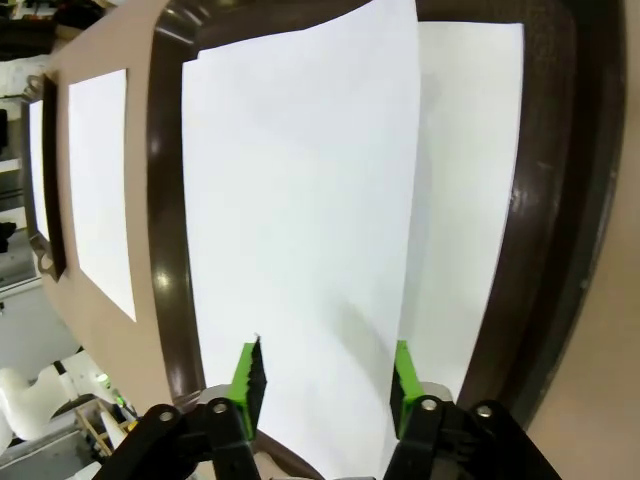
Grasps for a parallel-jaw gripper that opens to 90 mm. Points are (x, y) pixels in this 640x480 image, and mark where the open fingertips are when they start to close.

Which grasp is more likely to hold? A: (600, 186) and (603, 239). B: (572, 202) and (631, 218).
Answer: B

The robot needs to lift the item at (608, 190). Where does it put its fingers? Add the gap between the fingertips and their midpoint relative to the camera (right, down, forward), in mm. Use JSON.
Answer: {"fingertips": [[575, 197], [629, 217]], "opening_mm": 26, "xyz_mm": [110, -18, 111]}

